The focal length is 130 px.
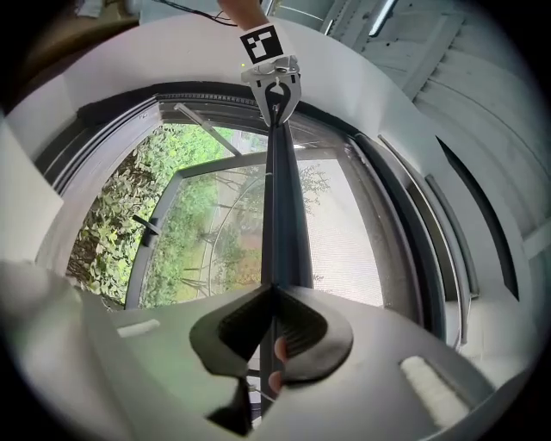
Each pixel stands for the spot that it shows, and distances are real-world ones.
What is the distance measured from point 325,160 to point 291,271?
517 millimetres

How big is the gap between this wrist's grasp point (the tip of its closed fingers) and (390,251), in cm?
31.6

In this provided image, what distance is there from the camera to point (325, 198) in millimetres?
397

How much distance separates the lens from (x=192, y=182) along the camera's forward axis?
55.5 cm

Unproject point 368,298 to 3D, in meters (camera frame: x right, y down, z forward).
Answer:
(0.225, 0.185, 0.245)

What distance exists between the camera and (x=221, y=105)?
329mm

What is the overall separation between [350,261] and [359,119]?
0.508 m

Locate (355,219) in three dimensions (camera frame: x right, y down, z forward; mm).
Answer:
(241, -4, 347)

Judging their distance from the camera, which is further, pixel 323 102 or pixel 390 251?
pixel 323 102

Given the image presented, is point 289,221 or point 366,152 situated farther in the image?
point 366,152

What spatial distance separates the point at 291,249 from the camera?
4.70 inches

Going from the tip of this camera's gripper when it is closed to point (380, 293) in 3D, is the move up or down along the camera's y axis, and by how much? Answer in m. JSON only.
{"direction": "down", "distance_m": 0.122}

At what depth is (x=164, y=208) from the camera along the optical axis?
18.22 inches

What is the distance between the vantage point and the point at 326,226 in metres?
0.351

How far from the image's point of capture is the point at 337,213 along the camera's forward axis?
36.7cm

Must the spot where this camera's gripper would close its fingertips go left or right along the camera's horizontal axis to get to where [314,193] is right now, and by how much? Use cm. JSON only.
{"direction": "right", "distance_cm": 14.1}

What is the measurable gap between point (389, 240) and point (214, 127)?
0.661 metres

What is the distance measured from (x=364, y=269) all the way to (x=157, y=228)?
0.681 meters

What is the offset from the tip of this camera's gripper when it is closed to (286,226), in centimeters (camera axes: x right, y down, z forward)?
(1.9, -4.7, 2.1)

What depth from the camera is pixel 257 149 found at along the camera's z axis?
506mm

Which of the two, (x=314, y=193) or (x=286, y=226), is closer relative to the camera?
(x=286, y=226)

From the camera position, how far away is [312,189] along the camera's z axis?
42.2 centimetres

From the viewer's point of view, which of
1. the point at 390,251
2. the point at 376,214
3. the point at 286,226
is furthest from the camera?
the point at 376,214

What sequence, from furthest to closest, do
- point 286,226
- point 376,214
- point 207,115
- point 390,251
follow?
point 207,115 > point 376,214 > point 390,251 > point 286,226

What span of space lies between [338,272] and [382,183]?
0.276 meters

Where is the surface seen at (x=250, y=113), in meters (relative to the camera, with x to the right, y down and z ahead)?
(-0.078, -0.360, 0.366)

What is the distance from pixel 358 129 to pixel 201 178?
2.318 ft
